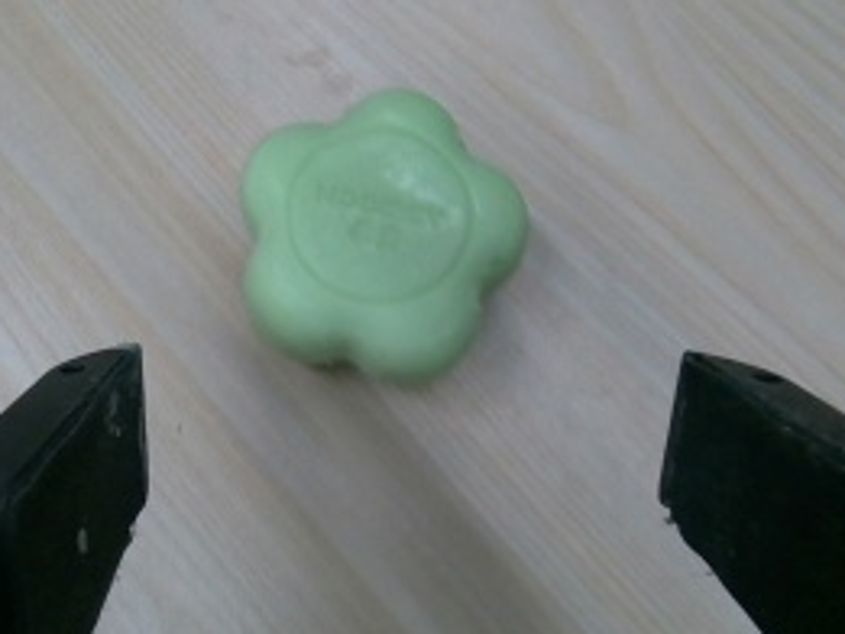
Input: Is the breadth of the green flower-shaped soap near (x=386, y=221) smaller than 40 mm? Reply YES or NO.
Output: NO
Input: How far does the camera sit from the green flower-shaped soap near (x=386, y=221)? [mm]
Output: Estimated at 146 mm.
